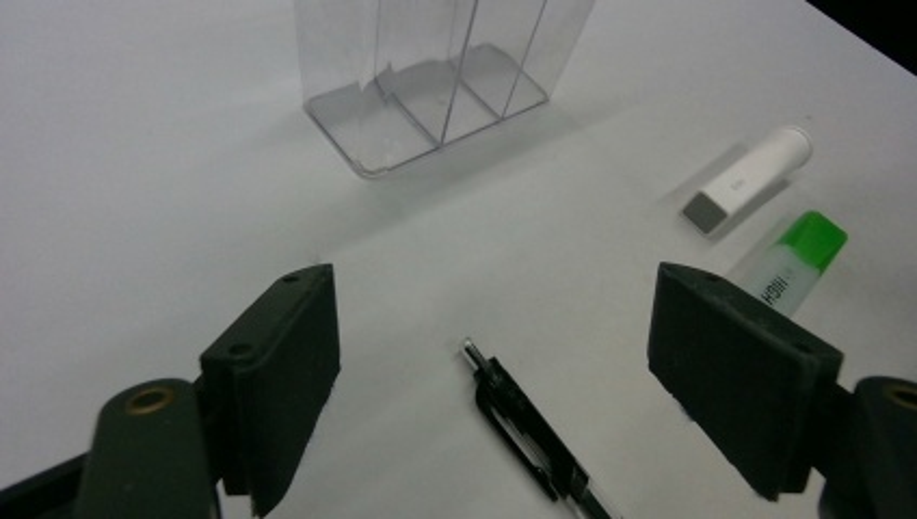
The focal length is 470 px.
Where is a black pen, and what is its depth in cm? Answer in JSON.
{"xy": [524, 429], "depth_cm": 15.9}
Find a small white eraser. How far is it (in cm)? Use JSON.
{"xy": [777, 156], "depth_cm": 24.4}
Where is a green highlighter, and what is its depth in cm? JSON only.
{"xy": [781, 280], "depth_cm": 21.0}
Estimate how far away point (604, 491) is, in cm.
15.9
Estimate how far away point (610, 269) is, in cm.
21.2
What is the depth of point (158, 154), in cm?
19.6
